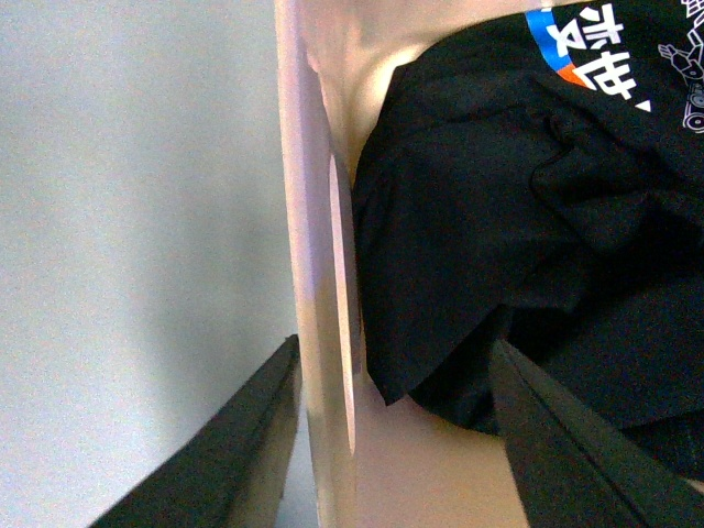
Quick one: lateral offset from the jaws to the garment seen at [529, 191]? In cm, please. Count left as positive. -8.4
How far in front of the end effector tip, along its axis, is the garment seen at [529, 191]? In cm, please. 14.1
